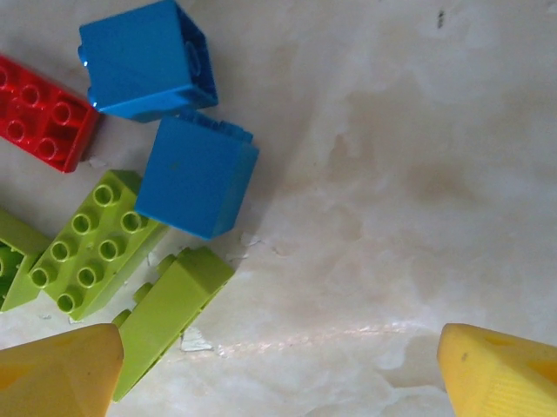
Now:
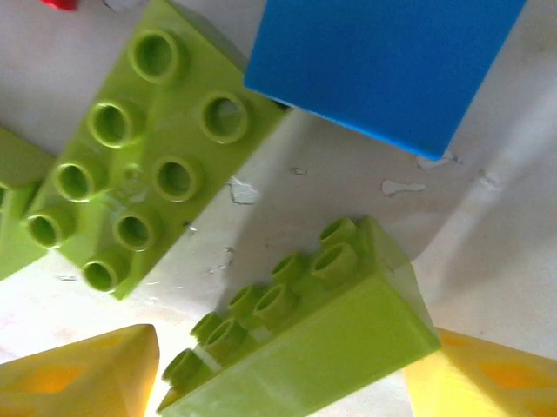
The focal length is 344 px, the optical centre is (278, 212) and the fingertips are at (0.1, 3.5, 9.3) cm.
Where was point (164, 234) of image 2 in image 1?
[102, 278]
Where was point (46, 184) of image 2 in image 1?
[45, 252]
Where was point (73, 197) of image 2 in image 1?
[58, 259]
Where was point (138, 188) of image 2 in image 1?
[91, 254]
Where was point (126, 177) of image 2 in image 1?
[87, 249]
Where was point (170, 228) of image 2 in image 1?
[105, 275]
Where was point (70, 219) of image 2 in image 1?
[55, 272]
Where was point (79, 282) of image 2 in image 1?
[52, 319]
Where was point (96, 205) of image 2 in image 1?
[69, 263]
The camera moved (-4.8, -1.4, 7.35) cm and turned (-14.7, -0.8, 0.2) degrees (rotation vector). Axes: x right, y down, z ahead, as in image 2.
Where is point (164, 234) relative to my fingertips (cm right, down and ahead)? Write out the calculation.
In image 1: (102, 278)
Lens distortion: small
With the camera's turn undone = (102, 278) rotated by (14.7, 0.8, -0.2) degrees = (111, 189)
Shift in x = 111 − 164 = -53 px
Pixels from centre = 111 − 278 = -167 px
Depth = (focal length × move right − pixels from centre × move ahead) / shift = (344 × (-4.8) − (-167) × 7.35) / (-53) = (-1651.2 − (-1227.45)) / (-53) = -423.75 / (-53) = 8.0 cm
Right of the camera = (x − centre x) × depth / focal length = (164 − 278) × 8.0 / 344 = -2.7 cm
Down from the camera = (y − centre y) × depth / focal length = (234 − 212) × 8.0 / 344 = 0.5 cm
From the fingertips = (right, down, depth) − fingertips = (-2.7, 0.5, 8.0) − (0.1, 3.5, 9.3) = (-2.8, -3.0, -1.3) cm
Would closing now pinch that exact spot? no
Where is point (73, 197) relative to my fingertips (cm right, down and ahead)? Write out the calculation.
In image 1: (58, 259)
Lens distortion: small
With the camera's turn undone = (58, 259) rotated by (14.7, 0.8, -0.2) degrees = (65, 171)
Shift in y = 171 − 197 = -26 px
Pixels from centre = 171 − 212 = -41 px
Depth = (focal length × move down − pixels from centre × move ahead) / shift = (344 × (-1.4) − (-41) × 7.35) / (-26) = (-481.6 − (-301.35)) / (-26) = -180.25 / (-26) = 6.9 cm
Right of the camera = (x − centre x) × depth / focal length = (73 − 278) × 6.9 / 344 = -4.1 cm
Down from the camera = (y − centre y) × depth / focal length = (197 − 212) × 6.9 / 344 = -0.3 cm
From the fingertips = (right, down, depth) − fingertips = (-4.1, -0.3, 6.9) − (0.1, 3.5, 9.3) = (-4.2, -3.8, -2.4) cm
Would closing now pinch that exact spot? no
